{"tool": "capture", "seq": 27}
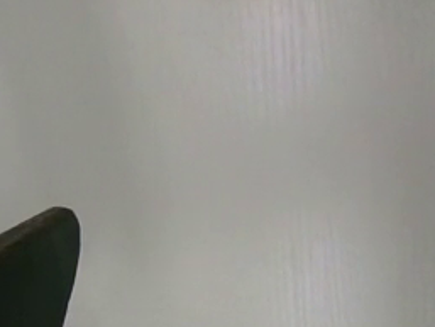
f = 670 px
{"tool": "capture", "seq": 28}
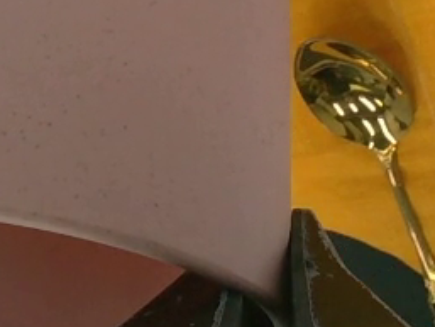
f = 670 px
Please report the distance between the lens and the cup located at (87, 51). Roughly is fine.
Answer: The depth at the cup located at (87, 51) is 11 cm.
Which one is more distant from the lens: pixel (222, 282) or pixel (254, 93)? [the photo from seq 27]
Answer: As for pixel (222, 282) and pixel (254, 93), the farther away is pixel (222, 282).
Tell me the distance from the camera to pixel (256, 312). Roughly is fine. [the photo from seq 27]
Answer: The camera sees pixel (256, 312) at a depth of 36 cm.
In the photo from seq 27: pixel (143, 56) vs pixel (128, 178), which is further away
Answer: Seen from the camera, of pixel (143, 56) and pixel (128, 178) the further one is pixel (128, 178).
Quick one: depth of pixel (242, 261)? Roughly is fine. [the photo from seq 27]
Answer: From the lens, pixel (242, 261) is about 34 cm away.
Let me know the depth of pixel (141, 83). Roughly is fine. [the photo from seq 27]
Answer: Pixel (141, 83) has a depth from the camera of 32 cm.
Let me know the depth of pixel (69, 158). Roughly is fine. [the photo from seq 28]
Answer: Measured from the camera, pixel (69, 158) is 10 cm away.
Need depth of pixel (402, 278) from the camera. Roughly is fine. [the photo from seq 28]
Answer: In camera coordinates, pixel (402, 278) has a depth of 32 cm.
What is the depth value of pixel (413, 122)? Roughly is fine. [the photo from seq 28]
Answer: From the lens, pixel (413, 122) is about 27 cm away.
